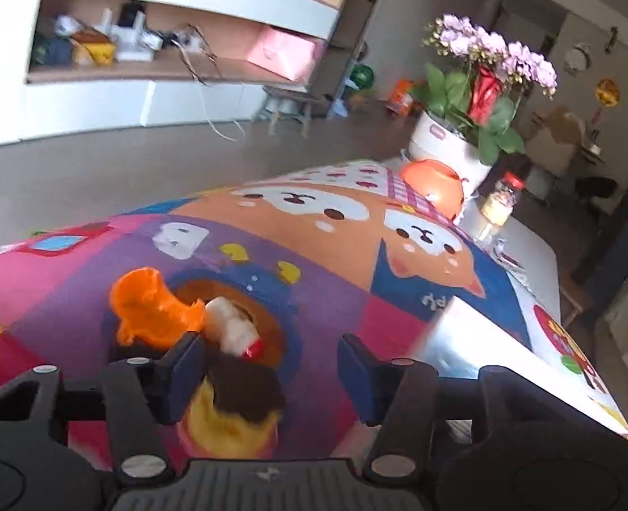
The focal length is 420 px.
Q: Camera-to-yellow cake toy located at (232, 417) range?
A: around 17.9 cm
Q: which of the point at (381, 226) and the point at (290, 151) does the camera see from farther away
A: the point at (290, 151)
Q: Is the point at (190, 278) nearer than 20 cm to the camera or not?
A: no
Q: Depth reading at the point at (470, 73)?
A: around 105.3 cm
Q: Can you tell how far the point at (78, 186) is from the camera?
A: around 119.3 cm
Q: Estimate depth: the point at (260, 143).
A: around 203.2 cm
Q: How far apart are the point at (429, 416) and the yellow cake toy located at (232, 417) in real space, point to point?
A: around 12.8 cm
